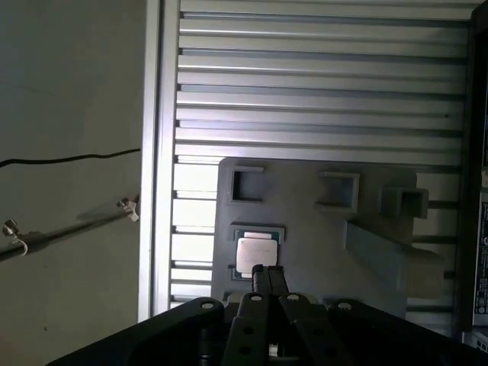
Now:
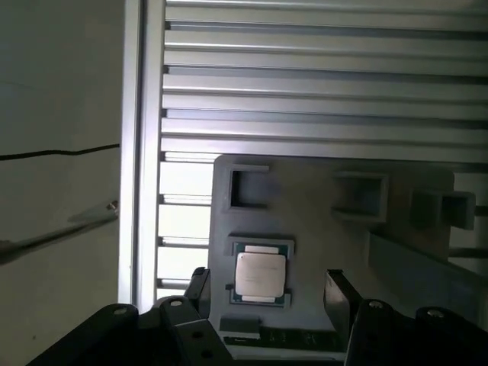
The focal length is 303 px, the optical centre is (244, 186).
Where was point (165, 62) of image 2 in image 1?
[179, 81]
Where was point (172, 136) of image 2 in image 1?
[184, 142]
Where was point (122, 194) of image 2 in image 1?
[142, 190]
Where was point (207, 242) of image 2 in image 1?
[212, 230]
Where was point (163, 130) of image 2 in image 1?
[177, 137]
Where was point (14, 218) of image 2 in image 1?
[29, 214]
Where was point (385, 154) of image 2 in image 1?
[362, 158]
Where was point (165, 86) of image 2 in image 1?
[178, 101]
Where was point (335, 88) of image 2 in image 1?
[321, 102]
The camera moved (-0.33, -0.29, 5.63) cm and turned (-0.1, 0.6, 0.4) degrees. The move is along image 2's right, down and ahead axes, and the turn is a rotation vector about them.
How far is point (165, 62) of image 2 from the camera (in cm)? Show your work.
Same point in image 1: (179, 81)
Lens distortion: small
With the camera's turn undone = (179, 81) rotated by (0.1, -0.6, -0.4) degrees = (175, 81)
Disparity in y = 81 - 62 = 19 px
Pixels from centre = 81 - 186 = -105 px
Depth = (focal length · move down - pixels from centre · move ahead) / disparity = (303 · (-0.29) - (-105) · 5.63) / 19 = (-87.87 - (-591.15)) / 19 = 503.28 / 19 = 26.5 cm
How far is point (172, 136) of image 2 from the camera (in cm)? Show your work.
Same point in image 1: (184, 142)
Lens distortion: small
With the camera's turn undone = (184, 142) rotated by (0.1, -0.6, -0.4) degrees = (180, 142)
Disparity in x = 180 - 172 = 8 px, too small to triangulate
Depth ≈ 27.7 cm
